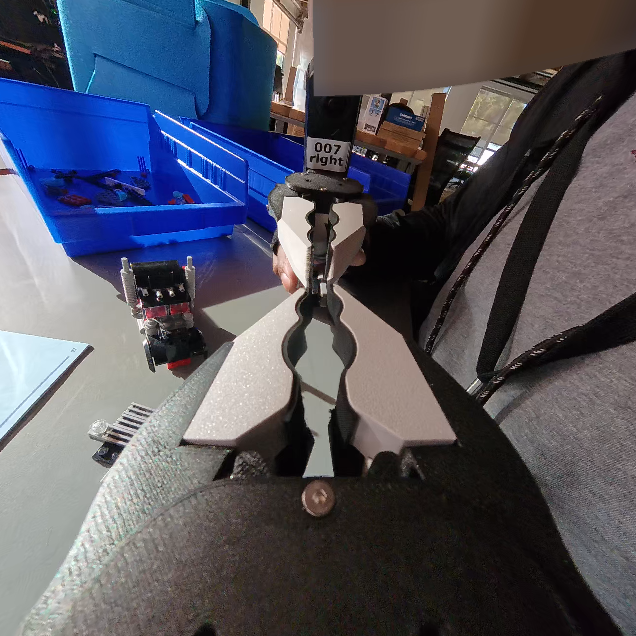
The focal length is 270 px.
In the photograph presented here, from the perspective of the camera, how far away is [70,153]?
408 millimetres

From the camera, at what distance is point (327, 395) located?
0.725ft

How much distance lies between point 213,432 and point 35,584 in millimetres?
131

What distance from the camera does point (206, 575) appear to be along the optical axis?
4.1 centimetres

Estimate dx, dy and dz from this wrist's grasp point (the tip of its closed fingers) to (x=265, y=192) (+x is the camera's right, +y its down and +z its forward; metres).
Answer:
(-0.079, -0.173, 0.249)

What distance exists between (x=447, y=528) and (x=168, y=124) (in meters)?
0.56

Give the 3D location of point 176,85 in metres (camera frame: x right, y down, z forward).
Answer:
(-0.256, -0.421, 0.483)

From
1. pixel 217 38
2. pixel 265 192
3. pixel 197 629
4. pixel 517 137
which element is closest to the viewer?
pixel 197 629

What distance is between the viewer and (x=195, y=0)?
1.388ft

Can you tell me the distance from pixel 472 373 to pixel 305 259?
6.54 inches

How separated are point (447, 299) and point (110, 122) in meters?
0.57

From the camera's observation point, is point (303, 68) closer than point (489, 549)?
No

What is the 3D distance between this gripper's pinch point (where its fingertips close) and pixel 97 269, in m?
0.25

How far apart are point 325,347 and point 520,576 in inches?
8.81

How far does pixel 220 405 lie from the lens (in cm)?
7.3

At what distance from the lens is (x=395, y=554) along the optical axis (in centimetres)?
4.4

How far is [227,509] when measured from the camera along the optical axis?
0.160 ft

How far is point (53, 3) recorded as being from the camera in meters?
2.24

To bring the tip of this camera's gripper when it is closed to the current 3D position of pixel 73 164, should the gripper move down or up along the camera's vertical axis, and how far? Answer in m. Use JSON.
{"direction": "up", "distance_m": 0.224}

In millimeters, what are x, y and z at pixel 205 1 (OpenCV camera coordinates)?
(-177, -499, 421)

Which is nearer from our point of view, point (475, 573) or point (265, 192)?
point (475, 573)

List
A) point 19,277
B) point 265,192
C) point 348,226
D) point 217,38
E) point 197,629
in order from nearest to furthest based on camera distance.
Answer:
point 197,629, point 348,226, point 19,277, point 265,192, point 217,38

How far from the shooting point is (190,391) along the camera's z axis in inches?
3.02

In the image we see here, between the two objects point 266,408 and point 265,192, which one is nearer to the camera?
point 266,408

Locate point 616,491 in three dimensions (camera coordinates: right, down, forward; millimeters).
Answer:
(126, 73, 112)

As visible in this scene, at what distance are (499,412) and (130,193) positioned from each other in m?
0.51

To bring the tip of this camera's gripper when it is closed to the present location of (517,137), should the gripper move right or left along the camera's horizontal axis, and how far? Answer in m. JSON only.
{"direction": "right", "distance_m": 0.208}
